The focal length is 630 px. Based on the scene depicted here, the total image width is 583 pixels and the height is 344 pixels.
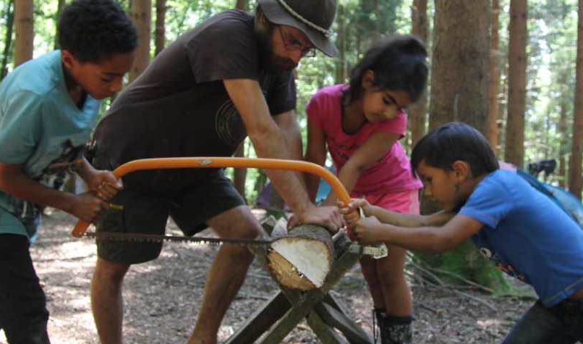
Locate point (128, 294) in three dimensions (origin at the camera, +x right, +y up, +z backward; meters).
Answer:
(-1.47, -1.10, -5.67)

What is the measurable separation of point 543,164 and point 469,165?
5858 millimetres

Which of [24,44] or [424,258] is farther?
[24,44]

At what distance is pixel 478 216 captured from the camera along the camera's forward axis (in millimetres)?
2487

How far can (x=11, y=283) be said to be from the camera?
7.83 ft

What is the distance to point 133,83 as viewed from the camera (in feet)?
10.1

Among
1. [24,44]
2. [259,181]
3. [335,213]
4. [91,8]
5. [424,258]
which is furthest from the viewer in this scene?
[259,181]

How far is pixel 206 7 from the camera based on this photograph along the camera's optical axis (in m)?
20.6

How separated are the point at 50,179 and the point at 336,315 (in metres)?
1.69

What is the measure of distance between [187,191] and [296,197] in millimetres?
728

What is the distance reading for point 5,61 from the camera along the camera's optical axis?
20809mm

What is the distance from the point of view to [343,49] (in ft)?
65.9

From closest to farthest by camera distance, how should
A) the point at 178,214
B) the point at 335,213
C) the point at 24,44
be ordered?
the point at 335,213 < the point at 178,214 < the point at 24,44

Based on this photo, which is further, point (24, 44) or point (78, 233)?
point (24, 44)

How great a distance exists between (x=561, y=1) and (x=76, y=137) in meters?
22.6

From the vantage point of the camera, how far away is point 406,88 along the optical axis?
301 cm

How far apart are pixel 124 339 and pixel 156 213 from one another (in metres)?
1.63

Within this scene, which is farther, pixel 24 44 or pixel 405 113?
pixel 24 44

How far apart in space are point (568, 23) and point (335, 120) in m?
24.9

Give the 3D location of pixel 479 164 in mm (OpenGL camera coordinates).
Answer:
(803, 30, -2706)

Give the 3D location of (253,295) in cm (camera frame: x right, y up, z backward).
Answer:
(-35, -112, -574)

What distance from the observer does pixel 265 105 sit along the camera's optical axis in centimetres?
266

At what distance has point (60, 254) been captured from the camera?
732cm
